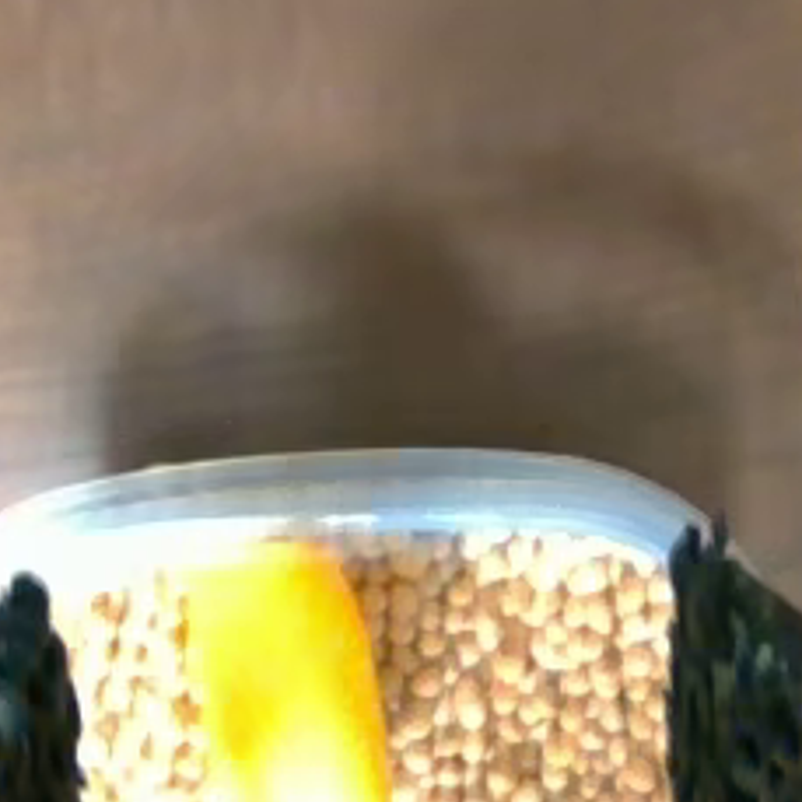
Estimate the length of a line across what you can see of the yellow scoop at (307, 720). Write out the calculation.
Actual span ≈ 3.3 cm
Endpoints: (208, 738), (380, 707)
Span in pixels = √((380 − 208)² + (738 − 707)²) = 175 px
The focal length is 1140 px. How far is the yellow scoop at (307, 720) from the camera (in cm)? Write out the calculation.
Depth = focal length × actual span ÷ span in pixels = 1140 × 3.3 ÷ 175 = 21.5 cm
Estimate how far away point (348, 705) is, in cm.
20.9
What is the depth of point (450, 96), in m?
0.253
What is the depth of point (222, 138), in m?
0.261
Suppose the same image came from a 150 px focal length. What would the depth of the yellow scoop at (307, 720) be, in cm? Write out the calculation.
Depth = focal length × actual span ÷ span in pixels = 150 × 3.3 ÷ 175 = 2.8 cm
